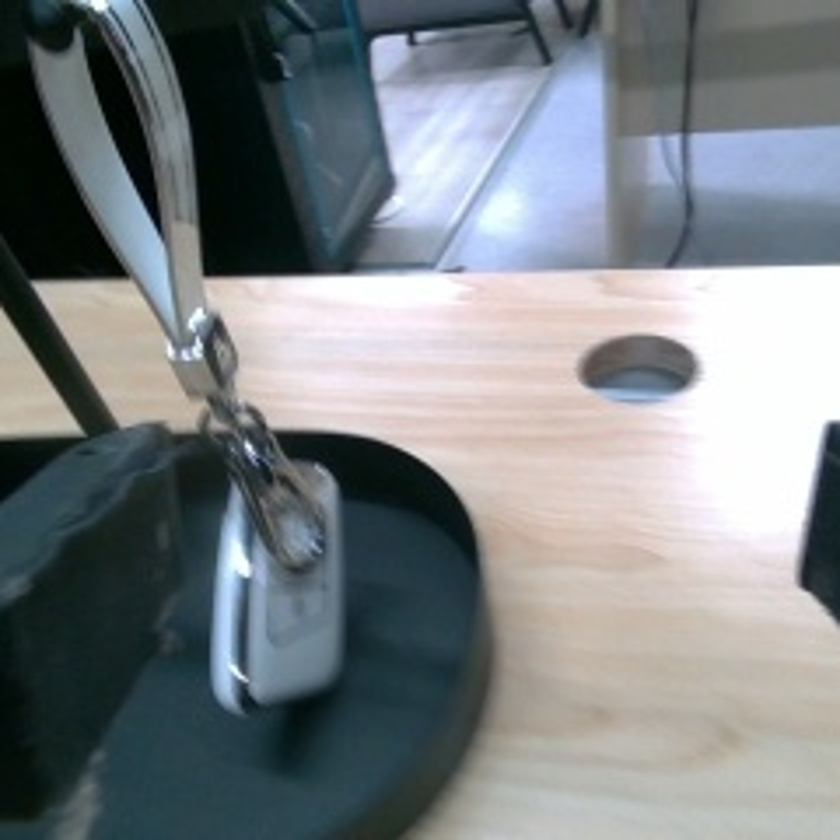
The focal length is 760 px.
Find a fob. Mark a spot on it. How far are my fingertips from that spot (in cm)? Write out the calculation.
Where the fingertips would meet: pixel (488, 478), depth ≈ 11.2 cm
Fob: pixel (278, 603), depth ≈ 20.6 cm
Ahead = object depth − fingertip depth = 20.6 − 11.2 = 9.4 cm
Right of the fingertips ≈ -5.0 cm
Down from the fingertips ≈ 4.1 cm
Total distance = √(ahead² + right² + down²) = √(9.4² + (-5.0)² + 4.1²) = 11.4 cm
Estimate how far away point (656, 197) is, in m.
1.821
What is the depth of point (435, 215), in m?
2.111
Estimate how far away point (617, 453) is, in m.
0.283
